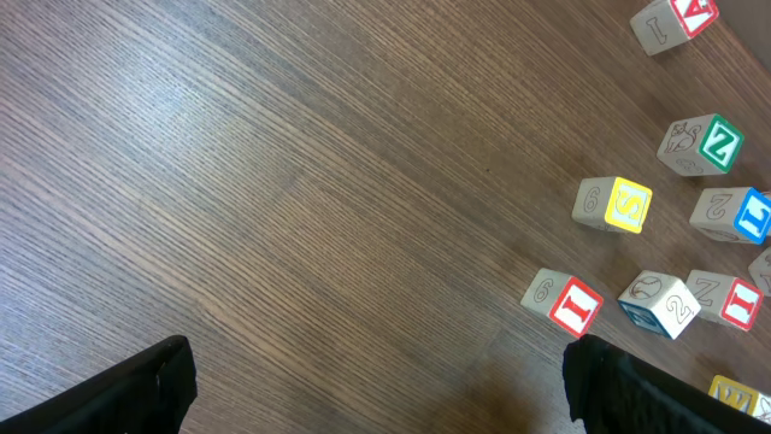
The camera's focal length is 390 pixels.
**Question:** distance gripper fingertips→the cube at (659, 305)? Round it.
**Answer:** about 9 inches

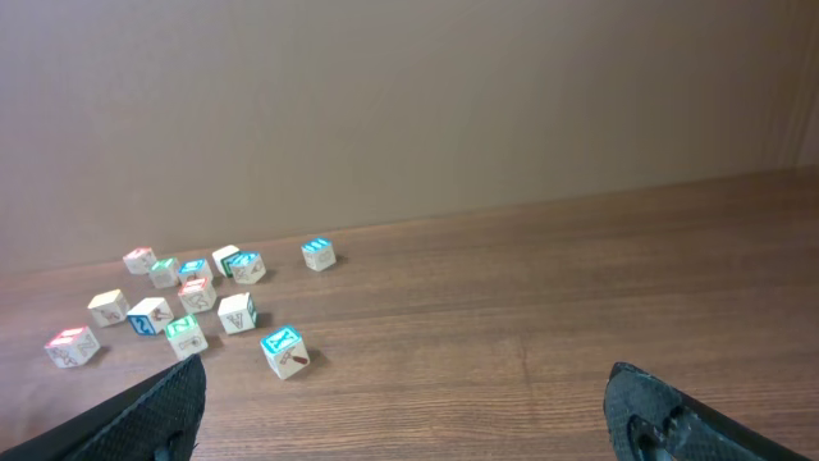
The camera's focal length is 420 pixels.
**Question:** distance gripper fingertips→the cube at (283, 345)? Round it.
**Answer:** about 12 inches

